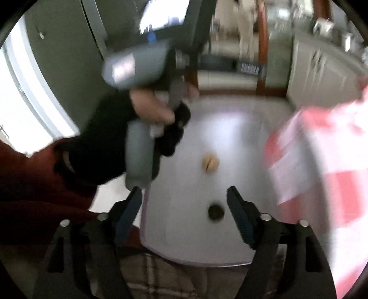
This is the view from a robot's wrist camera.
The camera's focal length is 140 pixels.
Input: Guess how far the dark round fruit seen at column 216, row 212 is from the lens.
Output: 30.1 cm
Input: The spot at pixel column 97, row 218 or the white box seen at column 230, row 248: which one is farther away from the camera?
Output: the white box seen at column 230, row 248
Input: What distance separates the spot at pixel column 249, row 51 from the camera?
Output: 104.8 cm
Input: Find which of the spot at pixel column 217, row 93 and the spot at pixel column 270, row 195 lies farther from the camera.
Output: the spot at pixel column 217, row 93
Input: Can you tell me whether the spot at pixel column 253, row 88 or the spot at pixel column 186, row 207 is closer to the camera?
Output: the spot at pixel column 186, row 207
